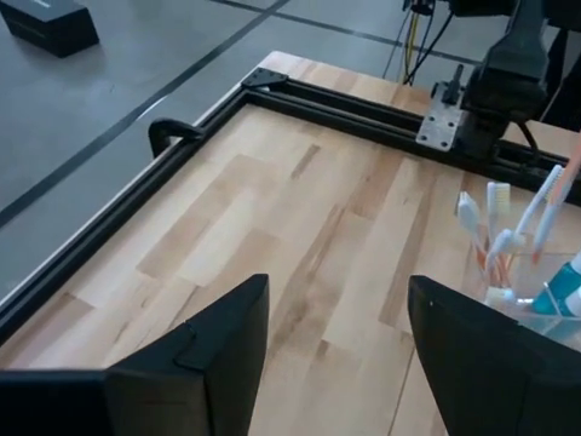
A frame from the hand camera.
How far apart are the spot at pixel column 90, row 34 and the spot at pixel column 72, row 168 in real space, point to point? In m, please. about 1.174 meters
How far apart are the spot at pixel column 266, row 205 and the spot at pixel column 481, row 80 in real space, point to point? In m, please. about 0.300 meters
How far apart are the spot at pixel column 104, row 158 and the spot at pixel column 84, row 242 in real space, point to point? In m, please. about 1.537 meters
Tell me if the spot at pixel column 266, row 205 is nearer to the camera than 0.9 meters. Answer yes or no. yes
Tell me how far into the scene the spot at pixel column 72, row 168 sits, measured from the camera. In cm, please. about 176.5 centimeters
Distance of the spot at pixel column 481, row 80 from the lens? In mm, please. about 461 millimeters
